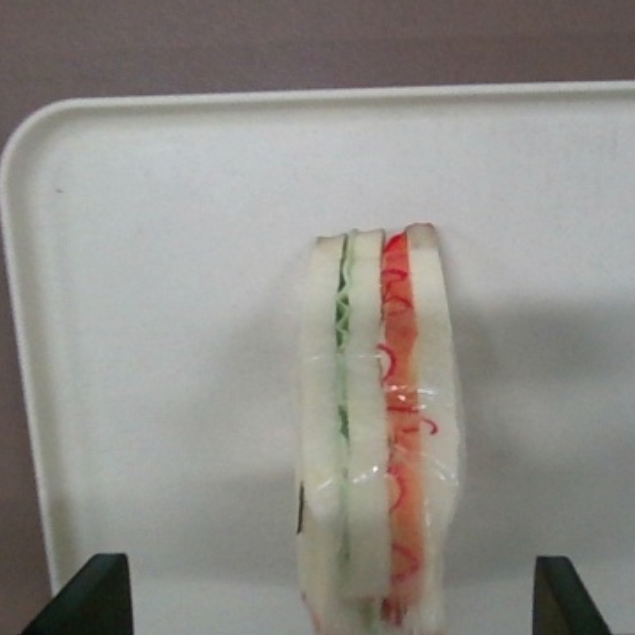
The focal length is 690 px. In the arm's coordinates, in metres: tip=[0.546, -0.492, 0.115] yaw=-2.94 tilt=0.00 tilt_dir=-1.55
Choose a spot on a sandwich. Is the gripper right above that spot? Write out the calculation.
Sandwich: at (375, 451)
Where the gripper would land: (343, 525)
Offset right in the image ≈ 0.009 m
Offset up in the image ≈ 0.019 m
Image right, in the arm's axes = (cos(yaw), sin(yaw)) = (cos(-2.94), sin(-2.94)) = (-0.980, -0.200)
Image up, in the arm's axes = (-sin(yaw), cos(yaw)) = (0.200, -0.980)
Move = offset right × image right + offset up × image up = 0.009 × (-0.980, -0.200) + 0.019 × (0.200, -0.980) = (-0.005, -0.020) m
Goal = tip + move = (0.546, -0.492) + (-0.005, -0.020) = (0.541, -0.512) m
Distance to move = √((-0.005)² + (-0.020)²) = 0.021 m
Lined up (within 0.02 m)? 0.021 ≥ 0.02, so no
